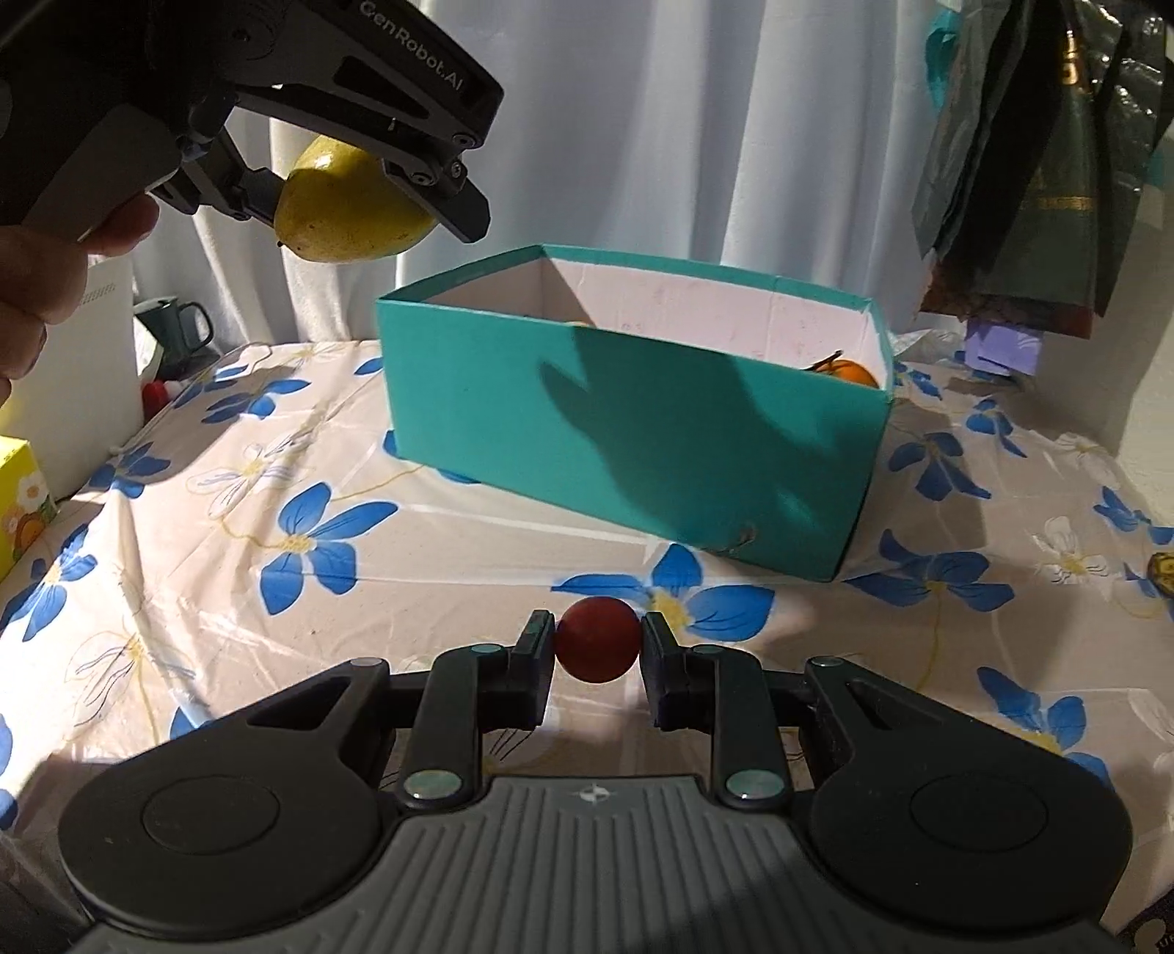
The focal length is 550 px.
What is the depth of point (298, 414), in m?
0.398
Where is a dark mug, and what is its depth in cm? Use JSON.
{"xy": [173, 323], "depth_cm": 47.5}
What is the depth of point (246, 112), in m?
0.395
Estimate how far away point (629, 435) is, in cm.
26.7
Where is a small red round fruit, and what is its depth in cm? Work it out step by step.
Position in the image: (596, 637)
Edge pixels: (598, 596), (598, 682)
Apparent span = 682 - 596 = 86 px
Real span ≈ 2.2 cm
Depth = focal length * real span / apparent span = 550 * 2.2 / 86 = 14.1 cm
